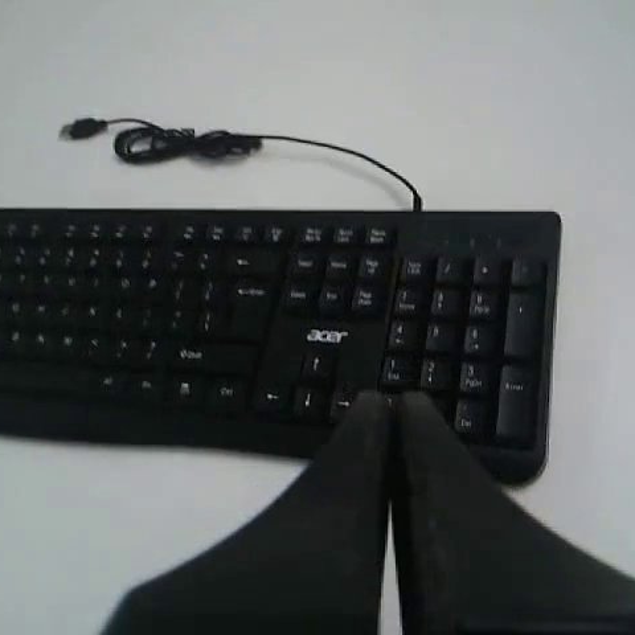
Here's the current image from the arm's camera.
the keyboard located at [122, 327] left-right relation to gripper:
Left
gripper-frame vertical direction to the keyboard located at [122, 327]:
Down
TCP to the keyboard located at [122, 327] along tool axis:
24.2 cm
